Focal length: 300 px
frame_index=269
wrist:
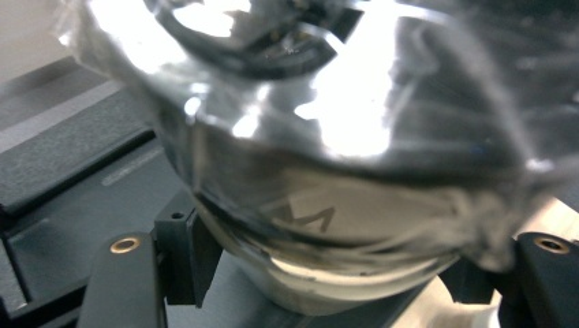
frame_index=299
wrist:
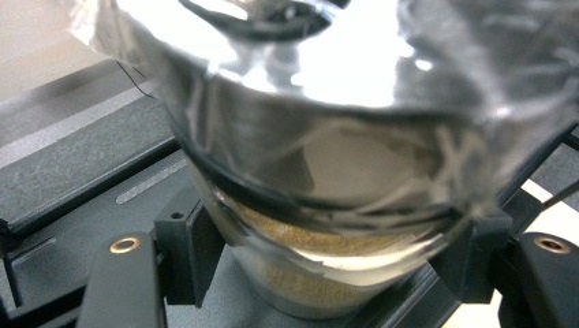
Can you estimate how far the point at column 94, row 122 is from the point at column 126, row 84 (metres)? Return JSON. {"value_m": 0.30}
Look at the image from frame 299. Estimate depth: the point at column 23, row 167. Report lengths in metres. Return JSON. {"value_m": 1.28}
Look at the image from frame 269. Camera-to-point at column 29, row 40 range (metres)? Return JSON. {"value_m": 1.37}
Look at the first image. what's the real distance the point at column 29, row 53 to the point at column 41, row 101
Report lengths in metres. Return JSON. {"value_m": 0.22}
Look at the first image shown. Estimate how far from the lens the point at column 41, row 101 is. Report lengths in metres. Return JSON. {"value_m": 1.45}
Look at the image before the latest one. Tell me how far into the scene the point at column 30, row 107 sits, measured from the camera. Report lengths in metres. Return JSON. {"value_m": 1.43}
